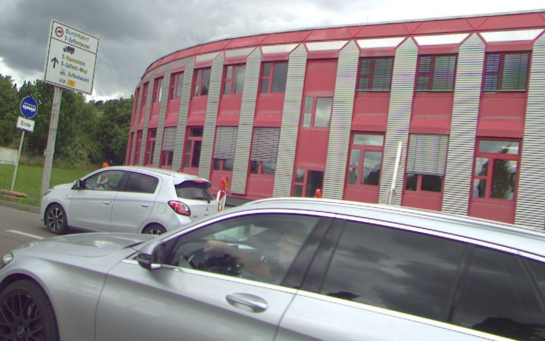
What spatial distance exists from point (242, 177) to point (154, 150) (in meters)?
7.00

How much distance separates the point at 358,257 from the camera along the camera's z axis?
8.70 ft

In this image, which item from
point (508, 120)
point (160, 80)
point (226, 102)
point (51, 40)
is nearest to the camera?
point (51, 40)

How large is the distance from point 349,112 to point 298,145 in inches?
94.1

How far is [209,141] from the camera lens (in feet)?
77.9

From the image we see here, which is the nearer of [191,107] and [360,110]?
[360,110]

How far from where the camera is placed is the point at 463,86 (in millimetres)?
18838

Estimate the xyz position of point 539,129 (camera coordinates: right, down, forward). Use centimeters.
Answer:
(825, -124, 1767)

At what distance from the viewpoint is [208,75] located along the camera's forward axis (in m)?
28.1

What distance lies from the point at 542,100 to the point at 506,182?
34.6 ft

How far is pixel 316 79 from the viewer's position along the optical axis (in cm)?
2137

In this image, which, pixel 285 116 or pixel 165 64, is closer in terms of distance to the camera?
pixel 285 116

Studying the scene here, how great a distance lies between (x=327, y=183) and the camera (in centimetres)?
2054

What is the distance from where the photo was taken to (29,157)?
178ft

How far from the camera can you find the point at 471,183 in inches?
724

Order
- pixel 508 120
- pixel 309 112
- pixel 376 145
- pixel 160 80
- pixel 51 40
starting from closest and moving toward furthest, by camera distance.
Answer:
pixel 51 40 → pixel 508 120 → pixel 376 145 → pixel 309 112 → pixel 160 80

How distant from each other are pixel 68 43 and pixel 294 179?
10524 mm

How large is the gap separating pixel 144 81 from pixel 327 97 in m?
13.6

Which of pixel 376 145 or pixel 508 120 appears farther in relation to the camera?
pixel 376 145

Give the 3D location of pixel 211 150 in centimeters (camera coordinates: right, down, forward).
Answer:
(-287, -90, 2362)

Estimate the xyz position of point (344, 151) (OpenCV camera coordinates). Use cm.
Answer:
(270, -71, 2036)

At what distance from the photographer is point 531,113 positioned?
17.8 metres

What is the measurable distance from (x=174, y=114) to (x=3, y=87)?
155ft
